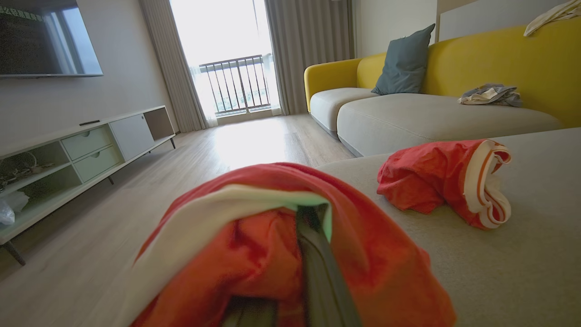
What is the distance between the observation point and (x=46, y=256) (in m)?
1.02

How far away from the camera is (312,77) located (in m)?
2.67

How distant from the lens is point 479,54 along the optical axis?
1043 millimetres

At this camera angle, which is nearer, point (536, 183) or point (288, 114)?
point (536, 183)

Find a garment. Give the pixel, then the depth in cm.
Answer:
(445, 182), 28.7 cm

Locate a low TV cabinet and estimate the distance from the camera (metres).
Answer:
[68,154], 1.263 metres

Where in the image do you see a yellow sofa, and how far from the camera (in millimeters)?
[499,63], 943 millimeters

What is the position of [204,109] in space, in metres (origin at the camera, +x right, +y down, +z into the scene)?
(-1.254, -0.786, 3.323)

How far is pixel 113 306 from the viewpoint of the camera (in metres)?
0.71

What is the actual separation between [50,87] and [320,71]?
2.39 meters

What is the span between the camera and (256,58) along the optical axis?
10.891ft

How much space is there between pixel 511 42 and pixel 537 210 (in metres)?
1.00

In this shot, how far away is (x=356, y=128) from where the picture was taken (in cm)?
131.9

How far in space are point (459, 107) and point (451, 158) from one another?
77.0 centimetres

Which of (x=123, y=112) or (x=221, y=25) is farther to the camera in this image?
(x=221, y=25)

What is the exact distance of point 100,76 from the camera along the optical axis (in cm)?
190.9

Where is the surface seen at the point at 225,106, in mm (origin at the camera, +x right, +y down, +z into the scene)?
(-1007, -888, 3517)

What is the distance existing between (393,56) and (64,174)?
7.369 feet

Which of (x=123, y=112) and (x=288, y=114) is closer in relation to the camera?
(x=123, y=112)

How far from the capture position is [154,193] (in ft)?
4.92
